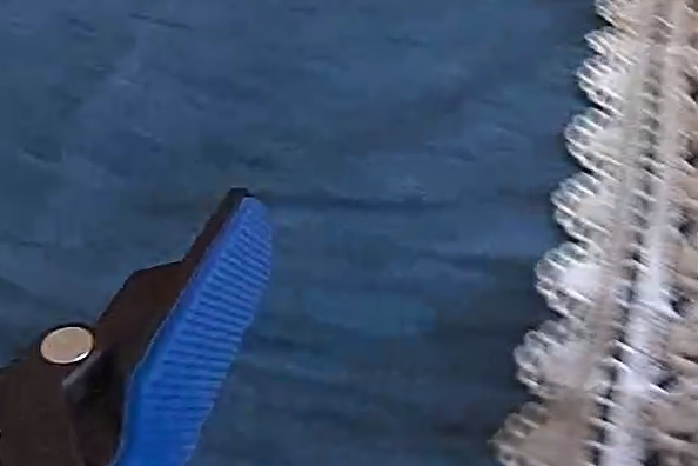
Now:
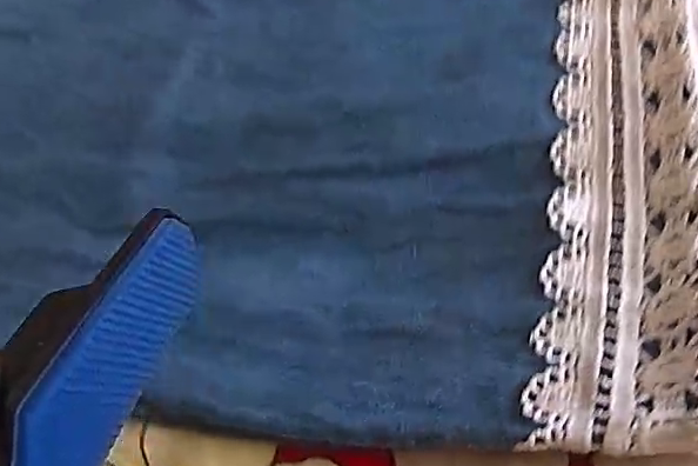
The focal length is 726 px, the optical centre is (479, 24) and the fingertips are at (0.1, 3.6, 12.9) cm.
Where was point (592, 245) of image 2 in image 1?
[589, 328]
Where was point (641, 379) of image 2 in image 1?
out of view
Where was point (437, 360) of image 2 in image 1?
[373, 458]
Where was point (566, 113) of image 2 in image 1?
[582, 160]
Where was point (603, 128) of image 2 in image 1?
[625, 183]
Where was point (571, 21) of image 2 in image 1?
[602, 51]
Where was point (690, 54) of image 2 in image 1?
out of view
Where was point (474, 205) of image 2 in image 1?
[444, 261]
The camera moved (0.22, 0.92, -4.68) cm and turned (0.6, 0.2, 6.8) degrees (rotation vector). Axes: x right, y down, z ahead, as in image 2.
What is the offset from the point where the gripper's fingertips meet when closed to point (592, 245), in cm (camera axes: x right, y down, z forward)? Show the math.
In image 1: (589, 328)
Lens distortion: too large to triangulate
Estimated depth ≈ 18.9 cm
Right of the camera ≈ 3.1 cm
Down from the camera ≈ 6.0 cm
From the fingertips = (right, down, depth) − fingertips = (3.1, 6.0, 18.9) − (0.1, 3.6, 12.9) = (3.0, 2.4, 6.0) cm
Is that point where the fingertips would close? no
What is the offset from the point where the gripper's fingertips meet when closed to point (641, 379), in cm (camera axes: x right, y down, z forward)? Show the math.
In image 1: out of view, so can't triangulate
Estimated depth ≈ 15.5 cm
Right of the camera ≈ 3.9 cm
Down from the camera ≈ 8.5 cm
From the fingertips = (right, down, depth) − fingertips = (3.9, 8.5, 15.5) − (0.1, 3.6, 12.9) = (3.8, 4.9, 2.6) cm
Is that point where the fingertips would close? no
